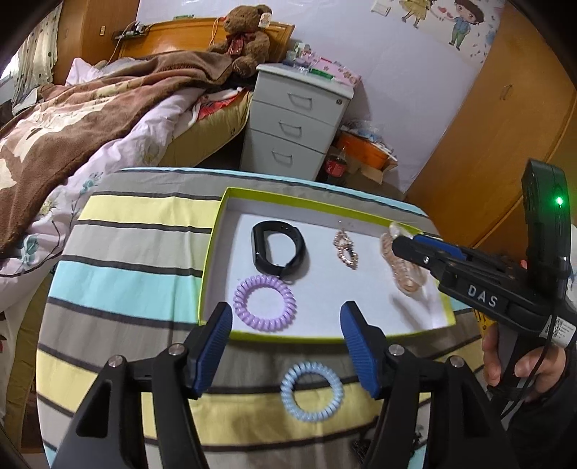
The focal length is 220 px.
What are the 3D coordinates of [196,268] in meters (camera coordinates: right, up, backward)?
(-0.082, -0.018, -0.195)

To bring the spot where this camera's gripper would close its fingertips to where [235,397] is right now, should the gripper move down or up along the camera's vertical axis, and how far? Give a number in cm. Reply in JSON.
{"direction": "down", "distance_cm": 7.9}

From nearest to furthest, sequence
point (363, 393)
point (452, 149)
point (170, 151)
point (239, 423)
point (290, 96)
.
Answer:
point (239, 423) < point (363, 393) < point (170, 151) < point (290, 96) < point (452, 149)

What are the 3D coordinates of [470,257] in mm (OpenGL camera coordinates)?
(170, -8, -151)

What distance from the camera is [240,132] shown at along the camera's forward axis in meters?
0.925

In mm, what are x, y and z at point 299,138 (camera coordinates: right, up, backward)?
(60, 474, -872)

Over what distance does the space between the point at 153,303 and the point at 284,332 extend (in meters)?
0.117

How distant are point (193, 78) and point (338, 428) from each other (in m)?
0.924

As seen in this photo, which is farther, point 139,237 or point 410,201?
point 410,201

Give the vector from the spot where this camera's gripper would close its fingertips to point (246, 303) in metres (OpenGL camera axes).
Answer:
(-0.033, -0.013, -0.056)

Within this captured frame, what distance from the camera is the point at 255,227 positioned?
0.721ft

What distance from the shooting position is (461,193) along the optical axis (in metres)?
0.706

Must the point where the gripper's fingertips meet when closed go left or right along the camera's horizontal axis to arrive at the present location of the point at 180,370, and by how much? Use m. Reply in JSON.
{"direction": "left", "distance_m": 0.038}

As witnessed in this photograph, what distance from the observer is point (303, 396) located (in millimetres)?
152

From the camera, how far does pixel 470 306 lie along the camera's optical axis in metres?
0.089

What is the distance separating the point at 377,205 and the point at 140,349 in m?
0.374

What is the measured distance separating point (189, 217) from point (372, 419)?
0.278 meters

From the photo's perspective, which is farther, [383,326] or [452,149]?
[452,149]

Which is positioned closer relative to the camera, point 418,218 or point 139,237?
point 139,237

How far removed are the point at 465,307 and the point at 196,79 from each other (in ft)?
3.158

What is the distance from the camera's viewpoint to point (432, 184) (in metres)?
0.981

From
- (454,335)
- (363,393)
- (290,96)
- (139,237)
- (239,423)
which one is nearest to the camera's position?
(239,423)

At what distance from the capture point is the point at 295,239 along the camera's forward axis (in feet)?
0.779

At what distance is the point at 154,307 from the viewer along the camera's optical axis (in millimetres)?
161

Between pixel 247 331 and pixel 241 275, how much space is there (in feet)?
0.174

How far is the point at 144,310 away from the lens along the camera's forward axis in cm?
15.7

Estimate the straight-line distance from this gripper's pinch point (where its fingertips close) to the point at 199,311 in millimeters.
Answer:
62
